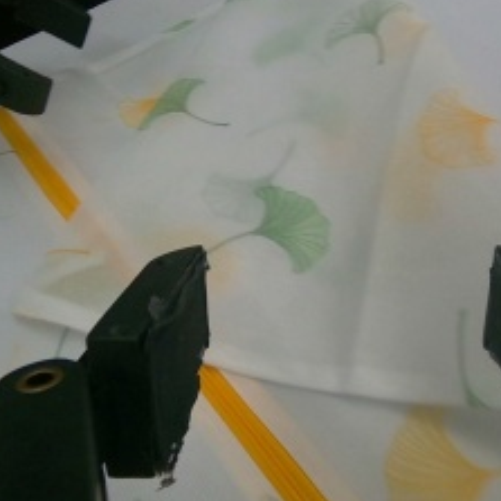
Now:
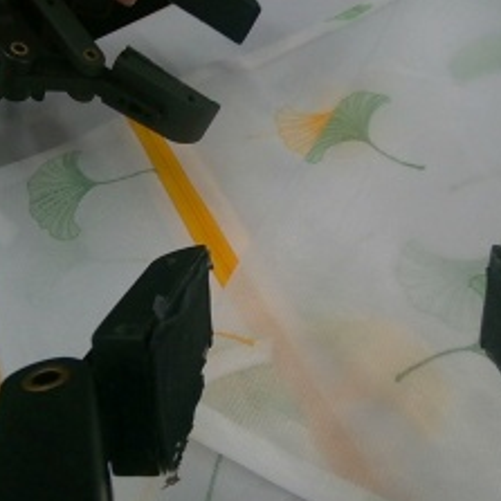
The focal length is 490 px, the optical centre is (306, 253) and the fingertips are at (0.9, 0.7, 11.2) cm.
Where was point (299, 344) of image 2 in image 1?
[125, 248]
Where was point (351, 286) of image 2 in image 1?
[168, 207]
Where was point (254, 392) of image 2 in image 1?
[89, 283]
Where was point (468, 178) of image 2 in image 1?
[259, 127]
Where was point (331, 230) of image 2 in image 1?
[155, 173]
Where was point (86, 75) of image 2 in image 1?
out of view
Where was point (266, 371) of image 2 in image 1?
[99, 270]
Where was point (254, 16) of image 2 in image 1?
[87, 24]
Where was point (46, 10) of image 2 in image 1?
out of view
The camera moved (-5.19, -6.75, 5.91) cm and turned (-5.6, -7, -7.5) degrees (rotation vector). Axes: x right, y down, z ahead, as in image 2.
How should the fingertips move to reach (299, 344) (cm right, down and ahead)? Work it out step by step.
In image 1: (125, 248)
Lens distortion: small
With the camera's turn undone = (125, 248) rotated by (5.6, 7, 7.5) degrees = (194, 182)
Disparity in y = 182 - 344 = -162 px
Pixels from centre = 182 - 253 = -71 px
Depth = (focal length × move down - pixels from centre × move ahead) / disparity = (490 × (-6.75) - (-71) × 5.91) / (-162) = (-3307.5 - (-419.61)) / (-162) = -2887.89 / (-162) = 17.8 cm
Right of the camera = (x - centre x) × depth / focal length = (299 - 306) × 17.8 / 490 = -0.3 cm
Down from the camera = (y - centre y) × depth / focal length = (344 - 253) × 17.8 / 490 = 3.3 cm
Offset = (right, down, depth) - fingertips = (-0.3, 3.3, 17.8) - (0.9, 0.7, 11.2) = (-1.2, 2.6, 6.6) cm
Would the fingertips close on that exact spot? no
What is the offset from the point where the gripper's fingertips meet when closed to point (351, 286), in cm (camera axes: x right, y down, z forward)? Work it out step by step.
In image 1: (168, 207)
Lens distortion: small
With the camera's turn undone = (168, 207) rotated by (5.6, 7, 7.5) degrees = (239, 146)
Disparity in y = 146 - 286 = -140 px
Pixels from centre = 146 - 253 = -107 px
Depth = (focal length × move down - pixels from centre × move ahead) / disparity = (490 × (-6.75) - (-107) × 5.91) / (-140) = (-3307.5 - (-632.37)) / (-140) = -2675.13 / (-140) = 19.1 cm
Right of the camera = (x - centre x) × depth / focal length = (351 - 306) × 19.1 / 490 = 1.8 cm
Down from the camera = (y - centre y) × depth / focal length = (286 - 253) × 19.1 / 490 = 1.3 cm
Offset = (right, down, depth) - fingertips = (1.8, 1.3, 19.1) - (0.9, 0.7, 11.2) = (0.9, 0.6, 7.9) cm
Would the fingertips close on that exact spot? no
